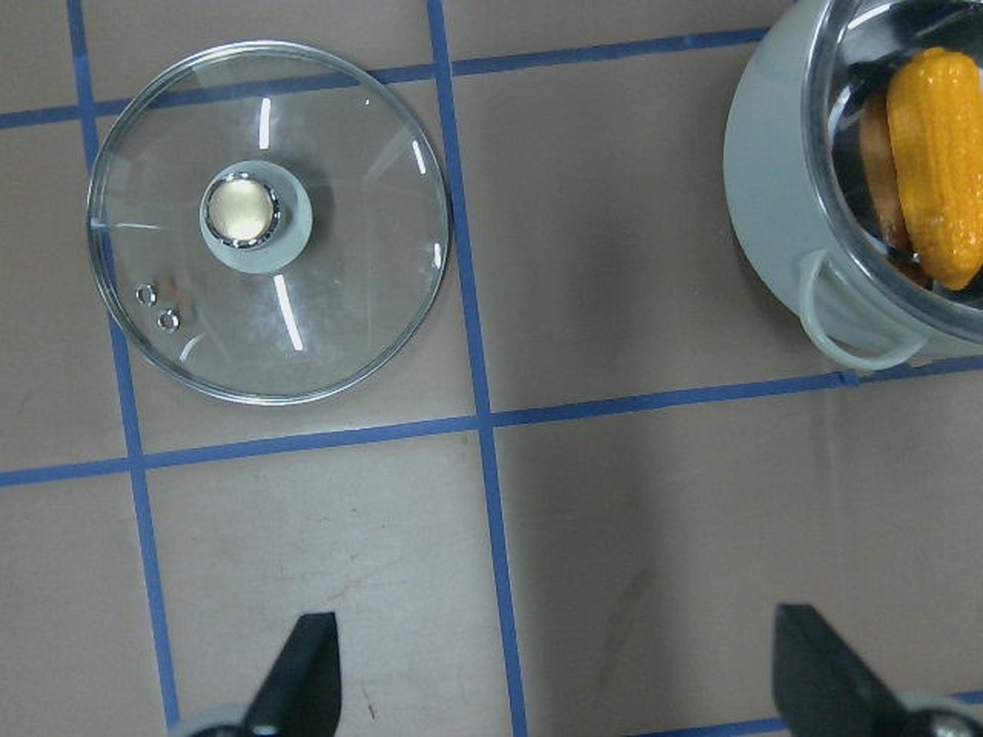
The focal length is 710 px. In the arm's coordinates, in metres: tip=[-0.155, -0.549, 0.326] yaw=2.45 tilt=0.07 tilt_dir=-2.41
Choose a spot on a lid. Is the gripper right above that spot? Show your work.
Lid: at (340, 290)
Going straight down, the gripper lands at: (509, 435)
Offset right in the image ≈ -0.114 m
Offset up in the image ≈ 0.099 m
Image right, in the arm's axes = (cos(yaw), sin(yaw)) = (cos(2.45), sin(2.45)) = (-0.770, 0.638)
Image up, in the arm's axes = (-sin(yaw), cos(yaw)) = (-0.638, -0.770)
Move = offset right · image right + offset up · image up = -0.114 · (-0.770, 0.638) + 0.099 · (-0.638, -0.770) = (0.025, -0.149) m
New position = tip + move = (-0.155, -0.549) + (0.025, -0.149) = (-0.130, -0.698) m
Length of the move = √(0.025² + (-0.149)²) = 0.151 m
Lined up (within 0.02 m)? 0.151 ≥ 0.02, so no
